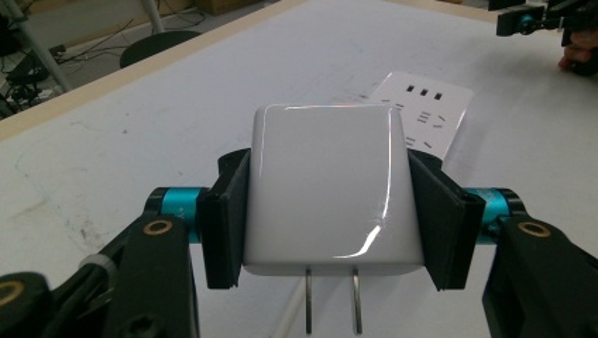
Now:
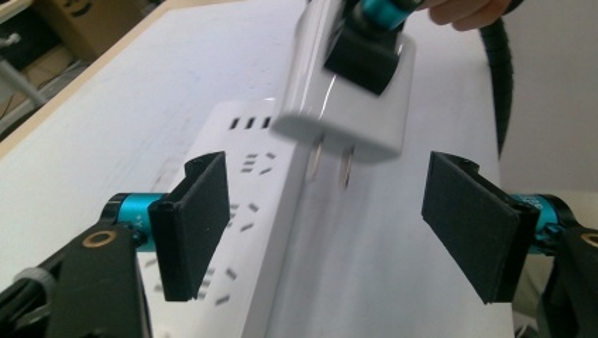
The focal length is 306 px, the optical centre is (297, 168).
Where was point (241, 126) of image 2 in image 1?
[416, 92]
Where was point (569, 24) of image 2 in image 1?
out of view
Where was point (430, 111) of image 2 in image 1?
[568, 140]
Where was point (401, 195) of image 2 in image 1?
[533, 184]
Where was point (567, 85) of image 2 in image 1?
out of view
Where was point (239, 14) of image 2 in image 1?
[399, 15]
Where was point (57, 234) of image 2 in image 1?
[243, 116]
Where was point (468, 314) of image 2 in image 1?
hidden
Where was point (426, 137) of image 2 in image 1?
[561, 155]
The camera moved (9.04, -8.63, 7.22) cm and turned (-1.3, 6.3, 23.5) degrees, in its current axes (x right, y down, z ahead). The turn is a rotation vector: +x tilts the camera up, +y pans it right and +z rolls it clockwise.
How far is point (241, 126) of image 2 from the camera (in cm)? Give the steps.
In image 1: (416, 92)
Lens distortion: small
Without the rotation = (416, 92) rotated by (1.3, -6.3, -23.5) degrees = (340, 53)
Disparity in x = 340 - 241 = 99 px
Pixels from centre = 340 - 297 = 43 px
Depth = (focal length * move right - pixels from centre * move ahead) / disparity = (306 * 9.04 - 43 * 7.22) / 99 = (2766.24 - 310.46) / 99 = 2455.78 / 99 = 24.8 cm
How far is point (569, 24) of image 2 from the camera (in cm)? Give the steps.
In image 1: out of view, so can't triangulate
Depth ~ 131.6 cm
